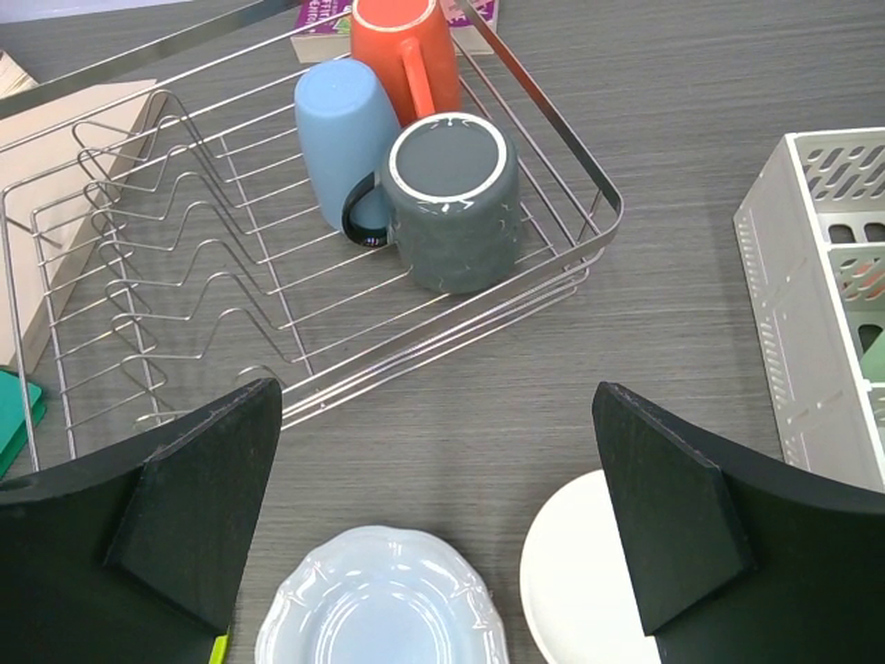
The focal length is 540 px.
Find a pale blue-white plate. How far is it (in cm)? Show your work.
Pixel: (382, 595)
Opposite edges: (275, 594), (488, 594)
Apparent size = 488 - 275 = 213 px
True size ≈ 12.8 cm
Depth = focal length × true size / apparent size = 540 × 12.8 / 213 = 32.5 cm
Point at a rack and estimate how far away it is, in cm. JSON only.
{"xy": [210, 248], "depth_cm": 46.4}
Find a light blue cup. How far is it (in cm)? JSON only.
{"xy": [349, 125], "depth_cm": 32.6}
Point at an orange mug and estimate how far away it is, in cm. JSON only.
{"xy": [401, 38], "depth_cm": 35.2}
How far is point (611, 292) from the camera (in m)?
0.40
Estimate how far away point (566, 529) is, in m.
0.29
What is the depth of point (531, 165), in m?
0.45
